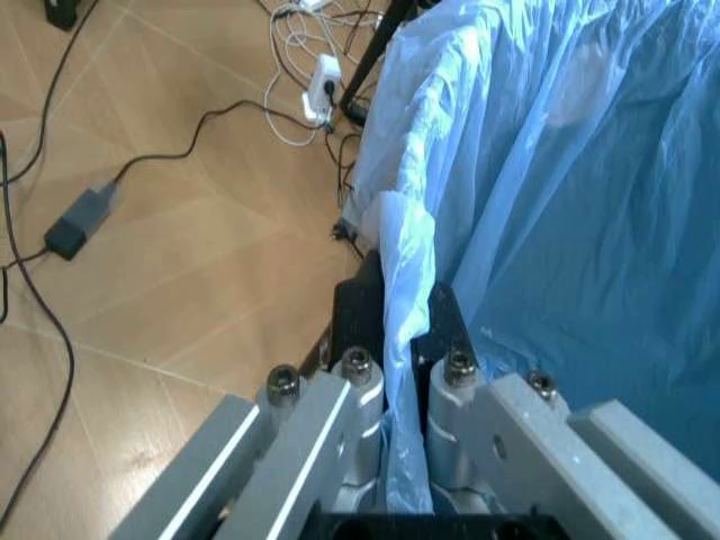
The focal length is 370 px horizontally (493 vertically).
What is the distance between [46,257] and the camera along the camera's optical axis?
755mm

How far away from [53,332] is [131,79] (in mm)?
580

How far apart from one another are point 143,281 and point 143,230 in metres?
0.106

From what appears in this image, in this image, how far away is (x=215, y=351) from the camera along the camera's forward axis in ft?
2.733

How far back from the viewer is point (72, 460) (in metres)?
0.651

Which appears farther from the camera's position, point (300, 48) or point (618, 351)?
point (300, 48)

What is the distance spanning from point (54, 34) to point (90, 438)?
0.821 metres

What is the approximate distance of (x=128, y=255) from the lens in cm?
82.7

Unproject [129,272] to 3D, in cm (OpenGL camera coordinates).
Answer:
(-51.8, -0.3, -81.6)

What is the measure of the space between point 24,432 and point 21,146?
1.614 feet

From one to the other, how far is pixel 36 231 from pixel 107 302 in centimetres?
18.5

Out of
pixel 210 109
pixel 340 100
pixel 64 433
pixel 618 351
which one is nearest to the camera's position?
pixel 618 351

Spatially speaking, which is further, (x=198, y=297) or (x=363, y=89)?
(x=363, y=89)

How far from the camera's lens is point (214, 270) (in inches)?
35.67

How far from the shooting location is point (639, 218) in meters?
0.194

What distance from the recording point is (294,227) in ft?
3.497

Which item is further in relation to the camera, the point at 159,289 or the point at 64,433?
the point at 159,289

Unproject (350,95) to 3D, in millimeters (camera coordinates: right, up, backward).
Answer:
(-27, 430, -1182)

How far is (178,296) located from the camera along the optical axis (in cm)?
84.3

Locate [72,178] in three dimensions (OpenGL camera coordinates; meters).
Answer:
(-0.668, 0.162, -0.839)

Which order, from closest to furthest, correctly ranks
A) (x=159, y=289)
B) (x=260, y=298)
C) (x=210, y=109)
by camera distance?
(x=159, y=289)
(x=260, y=298)
(x=210, y=109)

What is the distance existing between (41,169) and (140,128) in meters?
0.230

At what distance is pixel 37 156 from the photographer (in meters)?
0.823
